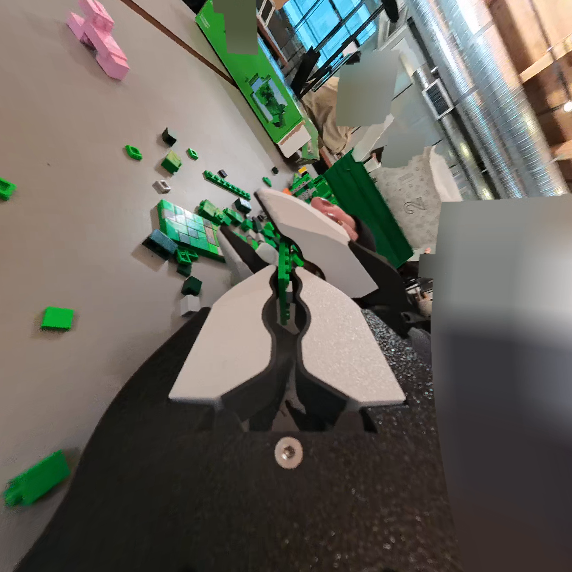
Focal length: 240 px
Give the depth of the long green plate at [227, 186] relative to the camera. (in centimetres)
24.9 cm.
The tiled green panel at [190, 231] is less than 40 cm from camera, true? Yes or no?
Yes.
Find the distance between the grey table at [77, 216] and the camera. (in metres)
0.116 m.
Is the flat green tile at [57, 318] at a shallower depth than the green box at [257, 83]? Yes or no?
Yes.
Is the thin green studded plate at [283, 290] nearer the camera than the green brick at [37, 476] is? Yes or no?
No.
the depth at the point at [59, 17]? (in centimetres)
17.0 cm.
